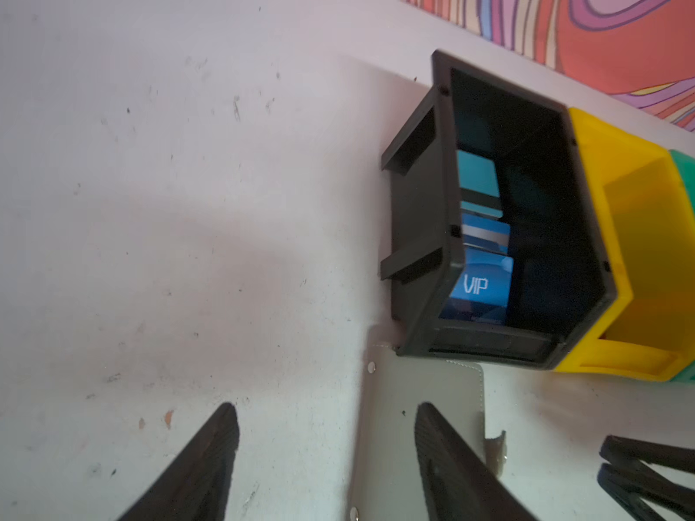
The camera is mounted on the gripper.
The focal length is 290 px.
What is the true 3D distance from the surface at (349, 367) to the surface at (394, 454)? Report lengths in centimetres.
5.2 cm.

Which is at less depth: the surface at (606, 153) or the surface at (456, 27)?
The surface at (606, 153).

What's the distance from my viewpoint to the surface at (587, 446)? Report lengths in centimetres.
24.8 cm.

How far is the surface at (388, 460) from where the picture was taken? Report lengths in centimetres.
17.6 cm.

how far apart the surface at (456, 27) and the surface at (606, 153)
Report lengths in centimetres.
22.4 cm.

